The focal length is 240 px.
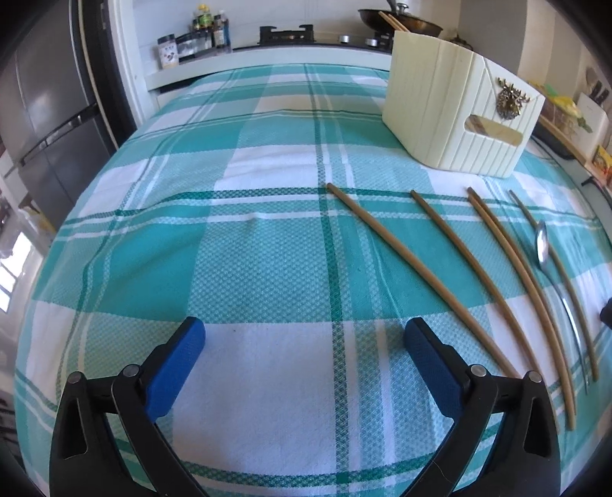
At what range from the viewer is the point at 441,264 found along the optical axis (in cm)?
13.0

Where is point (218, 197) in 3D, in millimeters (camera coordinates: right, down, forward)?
(-62, -41, 163)

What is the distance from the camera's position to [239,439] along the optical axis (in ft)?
0.252

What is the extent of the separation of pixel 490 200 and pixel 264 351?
0.751 ft

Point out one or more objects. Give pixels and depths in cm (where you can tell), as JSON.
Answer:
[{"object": "fridge", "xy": [46, 114]}, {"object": "checked tablecloth", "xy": [229, 267], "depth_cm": 12.8}, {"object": "chopsticks", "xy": [429, 275], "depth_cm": 12.3}, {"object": "cream ribbed box", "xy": [454, 111], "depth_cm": 14.0}, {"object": "metal spoon", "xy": [542, 240]}]

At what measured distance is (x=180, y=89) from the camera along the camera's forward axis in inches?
18.87

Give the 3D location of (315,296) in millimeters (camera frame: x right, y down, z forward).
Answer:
(6, 22, 120)

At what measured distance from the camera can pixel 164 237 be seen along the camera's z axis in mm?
141

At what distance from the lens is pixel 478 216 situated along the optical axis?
0.518 ft

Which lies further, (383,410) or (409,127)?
(409,127)

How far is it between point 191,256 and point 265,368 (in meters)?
0.080

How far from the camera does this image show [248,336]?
106 millimetres

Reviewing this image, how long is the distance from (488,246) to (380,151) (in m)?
0.129

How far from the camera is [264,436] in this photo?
7.9cm

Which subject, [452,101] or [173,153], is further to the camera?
[173,153]

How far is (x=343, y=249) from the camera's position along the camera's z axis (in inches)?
5.38

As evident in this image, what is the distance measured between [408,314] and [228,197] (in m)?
0.140

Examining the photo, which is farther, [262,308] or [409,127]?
[409,127]
